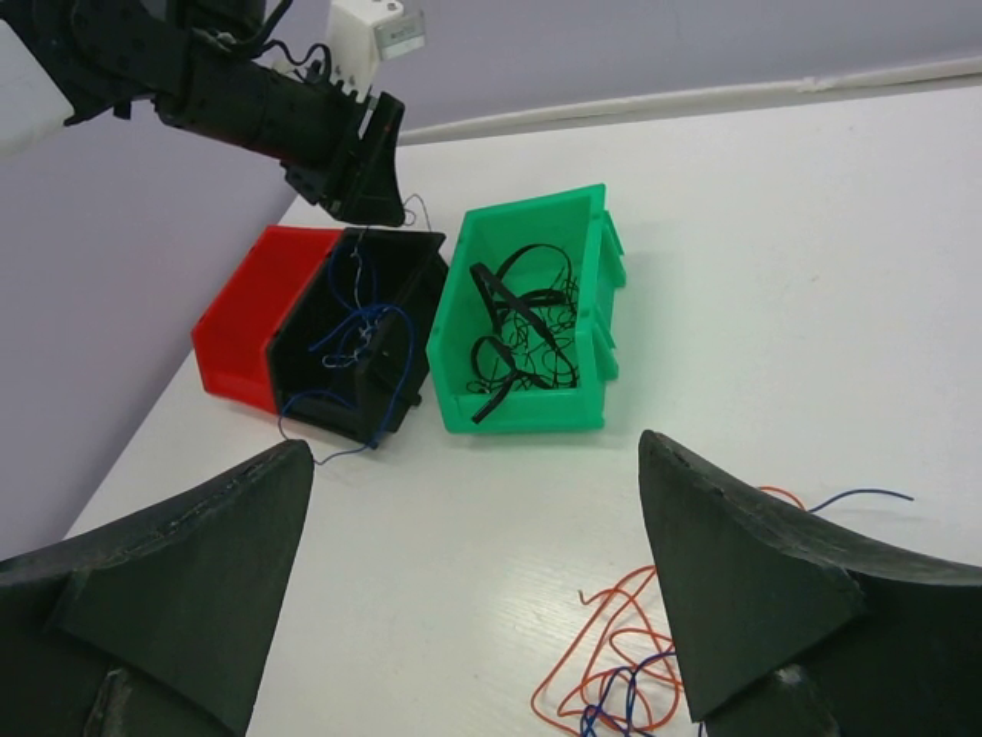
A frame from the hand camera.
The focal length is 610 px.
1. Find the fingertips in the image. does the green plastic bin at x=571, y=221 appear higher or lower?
higher
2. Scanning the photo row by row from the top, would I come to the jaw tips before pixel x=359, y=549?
yes
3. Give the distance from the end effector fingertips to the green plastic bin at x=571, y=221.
36.0 cm
